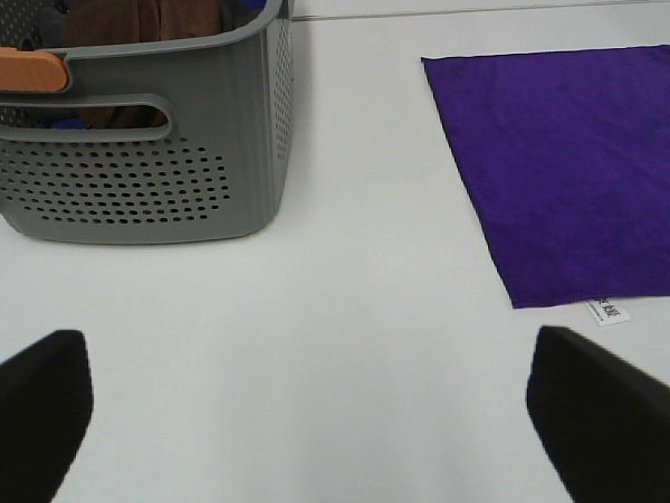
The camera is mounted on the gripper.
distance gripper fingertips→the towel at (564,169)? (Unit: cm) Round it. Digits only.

45

